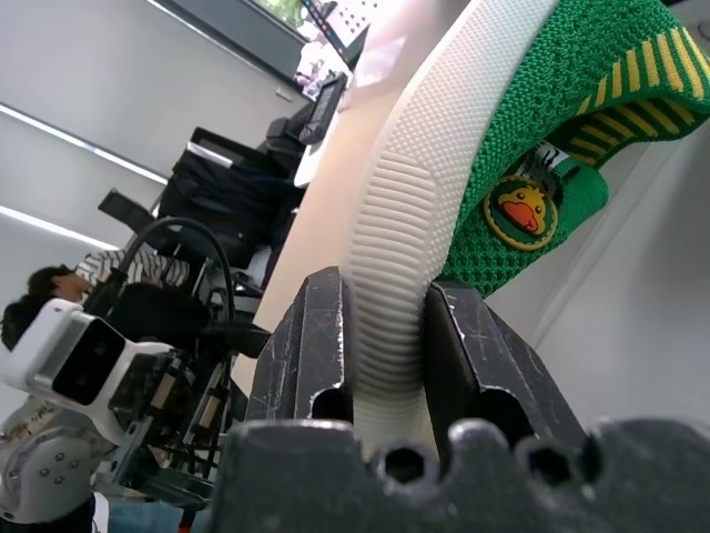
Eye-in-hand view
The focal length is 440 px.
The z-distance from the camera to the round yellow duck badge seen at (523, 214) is 12.5 centimetres.
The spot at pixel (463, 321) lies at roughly 7.4 centimetres from the camera.
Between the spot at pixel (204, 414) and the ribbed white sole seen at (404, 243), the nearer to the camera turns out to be the ribbed white sole seen at (404, 243).
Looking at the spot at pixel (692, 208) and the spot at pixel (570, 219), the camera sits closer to the spot at pixel (570, 219).
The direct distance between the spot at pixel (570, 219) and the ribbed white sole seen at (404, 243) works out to 7.8 centimetres.
